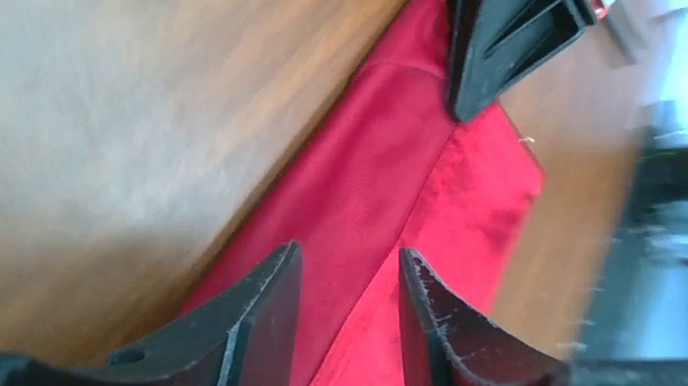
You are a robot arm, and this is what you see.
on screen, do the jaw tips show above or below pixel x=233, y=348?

Above.

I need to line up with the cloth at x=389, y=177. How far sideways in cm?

1.5 cm right.

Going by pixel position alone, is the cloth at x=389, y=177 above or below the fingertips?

Above.

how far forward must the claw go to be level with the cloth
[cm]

7.6 cm.

